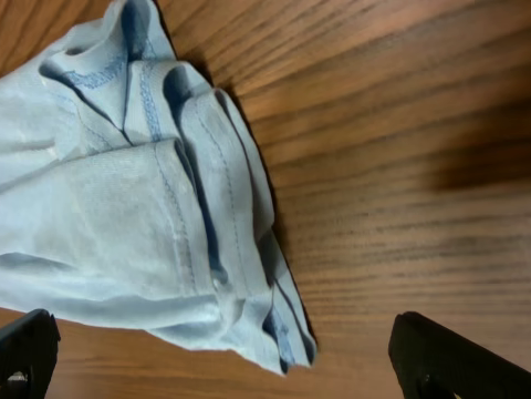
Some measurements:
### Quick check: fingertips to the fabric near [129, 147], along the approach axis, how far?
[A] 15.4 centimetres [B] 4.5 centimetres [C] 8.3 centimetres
[C] 8.3 centimetres

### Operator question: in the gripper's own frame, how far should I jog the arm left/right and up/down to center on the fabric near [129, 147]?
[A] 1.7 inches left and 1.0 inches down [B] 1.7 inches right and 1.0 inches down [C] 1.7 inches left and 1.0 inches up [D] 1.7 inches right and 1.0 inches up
[C] 1.7 inches left and 1.0 inches up

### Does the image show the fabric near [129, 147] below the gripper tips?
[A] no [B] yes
[A] no

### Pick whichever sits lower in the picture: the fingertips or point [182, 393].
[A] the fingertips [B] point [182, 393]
[B] point [182, 393]

